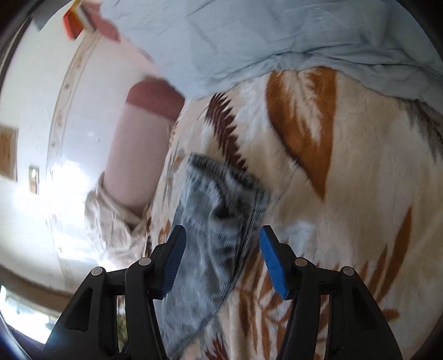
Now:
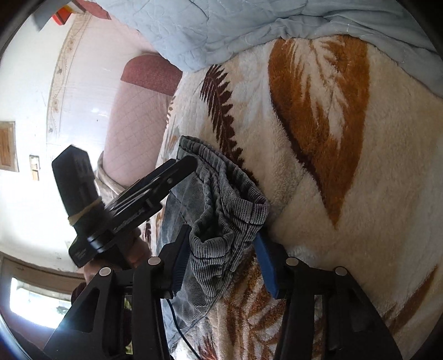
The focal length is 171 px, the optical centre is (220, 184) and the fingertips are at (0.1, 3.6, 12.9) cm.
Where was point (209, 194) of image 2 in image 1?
[221, 192]
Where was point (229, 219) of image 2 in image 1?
[238, 207]
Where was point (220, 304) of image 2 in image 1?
[232, 294]
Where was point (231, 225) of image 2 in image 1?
[239, 212]
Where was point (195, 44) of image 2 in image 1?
[202, 73]
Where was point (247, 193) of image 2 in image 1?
[253, 188]
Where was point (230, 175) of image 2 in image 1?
[236, 177]
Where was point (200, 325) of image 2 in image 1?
[208, 327]
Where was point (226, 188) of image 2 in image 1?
[233, 186]
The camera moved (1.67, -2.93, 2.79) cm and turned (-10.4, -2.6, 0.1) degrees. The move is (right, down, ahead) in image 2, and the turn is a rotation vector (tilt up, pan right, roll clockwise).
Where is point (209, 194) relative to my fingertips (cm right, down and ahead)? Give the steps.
Match in image 1: (221, 192)
Lens distortion: small
With the camera's turn undone = (221, 192) rotated by (10.4, 2.6, -0.1) degrees = (229, 161)
Disparity in y = 161 - 194 = -33 px
Pixels from centre = 161 - 184 = -23 px
Depth = (focal length × move down - pixels from centre × move ahead) / disparity = (171 × (-2.93) - (-23) × 2.79) / (-33) = (-501.03 - (-64.17)) / (-33) = -436.86 / (-33) = 13.2 cm
Right of the camera = (x - centre x) × depth / focal length = (209 - 220) × 13.2 / 171 = -0.8 cm
Down from the camera = (y - centre y) × depth / focal length = (194 - 184) × 13.2 / 171 = 0.8 cm
Offset = (right, down, depth) - fingertips = (-0.8, 0.8, 13.2) - (0.1, 3.6, 12.9) = (-0.9, -2.8, 0.3) cm
Would closing now pinch that exact spot? no
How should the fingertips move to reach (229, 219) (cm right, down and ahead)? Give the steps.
Match in image 1: (238, 207)
Lens distortion: small
With the camera's turn undone = (238, 207) rotated by (10.4, 2.6, -0.1) degrees = (246, 176)
Disparity in y = 176 - 219 = -43 px
Pixels from centre = 176 - 184 = -8 px
Depth = (focal length × move down - pixels from centre × move ahead) / disparity = (171 × (-2.93) - (-8) × 2.79) / (-43) = (-501.03 - (-22.32)) / (-43) = -478.71 / (-43) = 11.1 cm
Right of the camera = (x - centre x) × depth / focal length = (229 - 220) × 11.1 / 171 = 0.6 cm
Down from the camera = (y - centre y) × depth / focal length = (219 - 184) × 11.1 / 171 = 2.3 cm
Offset = (right, down, depth) - fingertips = (0.6, 2.3, 11.1) - (0.1, 3.6, 12.9) = (0.5, -1.3, -1.8) cm
Would closing now pinch that exact spot? maybe
